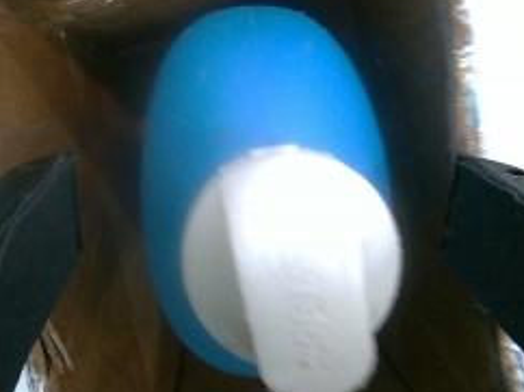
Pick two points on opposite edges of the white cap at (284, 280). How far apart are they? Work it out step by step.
Real span ≈ 2.9 cm
Edge pixels: (260, 368), (321, 154)
Apparent span = √((321 − 260)² + (368 − 154)²) = 223 px
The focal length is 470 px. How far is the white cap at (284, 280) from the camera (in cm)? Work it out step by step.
Depth = focal length × real span ÷ apparent span = 470 × 2.9 ÷ 223 = 6.1 cm
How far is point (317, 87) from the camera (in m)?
0.093
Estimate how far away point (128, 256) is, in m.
0.176
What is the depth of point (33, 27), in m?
0.140
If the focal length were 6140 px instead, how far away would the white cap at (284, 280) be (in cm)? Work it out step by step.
Depth = focal length × real span ÷ apparent span = 6140 × 2.9 ÷ 223 = 79.8 cm
